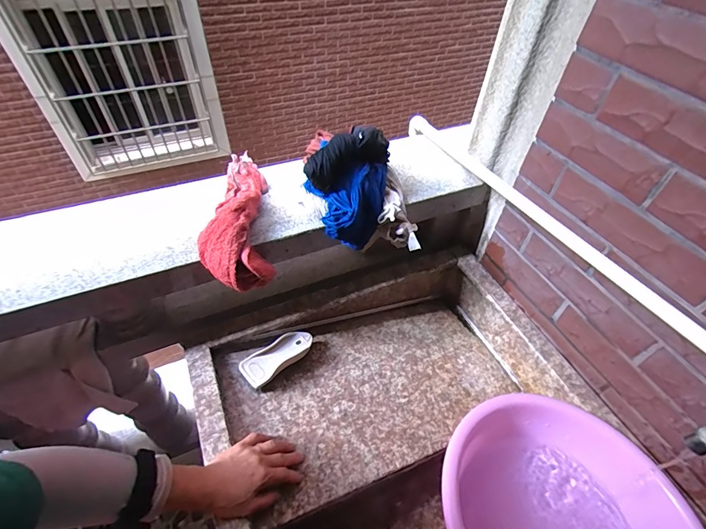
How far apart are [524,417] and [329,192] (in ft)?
1.51

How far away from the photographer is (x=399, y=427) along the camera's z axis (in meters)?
0.64

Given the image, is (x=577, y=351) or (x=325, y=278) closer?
(x=577, y=351)

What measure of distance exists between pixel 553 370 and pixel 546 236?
0.754 feet

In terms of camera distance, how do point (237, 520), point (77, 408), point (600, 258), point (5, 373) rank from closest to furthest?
1. point (237, 520)
2. point (600, 258)
3. point (5, 373)
4. point (77, 408)

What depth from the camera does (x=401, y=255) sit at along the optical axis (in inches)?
31.90

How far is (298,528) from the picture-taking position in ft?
2.08

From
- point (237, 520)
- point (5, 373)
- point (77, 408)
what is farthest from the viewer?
point (77, 408)

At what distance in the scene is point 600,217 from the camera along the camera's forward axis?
521 millimetres

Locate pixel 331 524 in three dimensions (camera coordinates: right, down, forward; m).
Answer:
(-0.037, 0.454, 0.646)

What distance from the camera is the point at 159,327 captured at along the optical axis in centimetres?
68.0

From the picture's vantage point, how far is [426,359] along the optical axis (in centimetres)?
75.7

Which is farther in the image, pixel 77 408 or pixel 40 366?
pixel 77 408

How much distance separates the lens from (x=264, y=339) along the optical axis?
2.303 feet

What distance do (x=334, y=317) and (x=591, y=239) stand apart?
1.560ft

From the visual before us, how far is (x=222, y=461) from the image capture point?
49.8cm

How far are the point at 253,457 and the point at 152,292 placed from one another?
28.0cm

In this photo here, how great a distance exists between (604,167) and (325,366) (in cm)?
54.1

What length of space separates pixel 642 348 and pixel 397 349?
39.8 cm

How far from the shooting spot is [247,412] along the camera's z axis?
0.60 m

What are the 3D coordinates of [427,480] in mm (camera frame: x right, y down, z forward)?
(137, 399, 683)

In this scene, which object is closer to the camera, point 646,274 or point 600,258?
point 646,274

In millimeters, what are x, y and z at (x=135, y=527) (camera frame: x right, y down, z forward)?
(-245, 297, 418)
